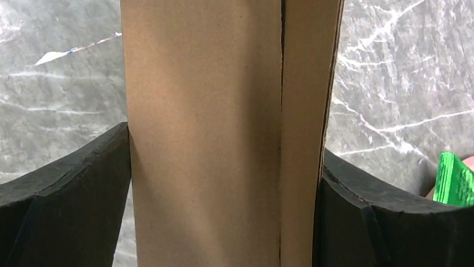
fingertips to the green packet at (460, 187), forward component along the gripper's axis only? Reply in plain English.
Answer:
Along the gripper's pointing direction, the green packet at (460, 187) lies ahead of the fingertips by 0.079 meters.
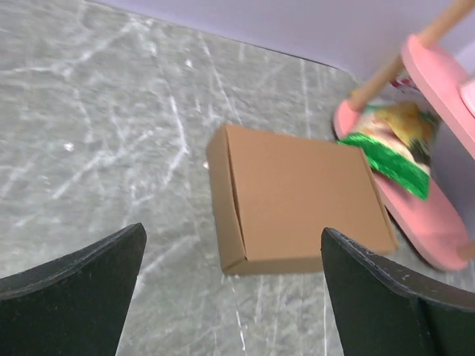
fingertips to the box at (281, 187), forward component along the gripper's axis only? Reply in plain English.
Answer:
Along the gripper's pointing direction, the box at (281, 187) lies ahead of the fingertips by 0.191 meters.
